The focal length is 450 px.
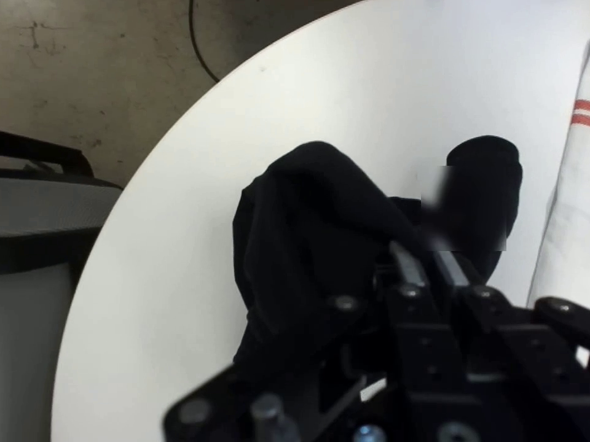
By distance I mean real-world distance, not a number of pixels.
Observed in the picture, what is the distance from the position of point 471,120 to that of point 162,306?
1.158 feet

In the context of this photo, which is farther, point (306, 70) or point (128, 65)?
point (128, 65)

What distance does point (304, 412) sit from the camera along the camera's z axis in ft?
0.33

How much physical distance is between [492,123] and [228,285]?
302mm

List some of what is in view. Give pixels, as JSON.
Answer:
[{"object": "shirt", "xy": [310, 226]}]

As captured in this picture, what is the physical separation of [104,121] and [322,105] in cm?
104.7

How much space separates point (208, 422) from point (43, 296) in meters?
0.48

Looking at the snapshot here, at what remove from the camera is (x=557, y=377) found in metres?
0.09

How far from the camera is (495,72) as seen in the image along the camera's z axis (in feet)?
1.40

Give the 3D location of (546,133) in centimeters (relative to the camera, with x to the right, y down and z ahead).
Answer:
(24.4, -8.5, 42.0)

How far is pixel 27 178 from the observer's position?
525 millimetres

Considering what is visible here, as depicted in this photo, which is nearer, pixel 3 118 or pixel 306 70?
pixel 306 70

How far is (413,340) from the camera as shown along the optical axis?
0.10 meters

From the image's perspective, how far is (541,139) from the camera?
1.379 feet

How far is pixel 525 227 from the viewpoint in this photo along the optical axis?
0.42 meters

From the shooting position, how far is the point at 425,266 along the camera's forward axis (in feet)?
0.50

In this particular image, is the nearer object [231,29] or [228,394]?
[228,394]

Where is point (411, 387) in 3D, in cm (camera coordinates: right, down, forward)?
(2.2, 3.2, 8.4)
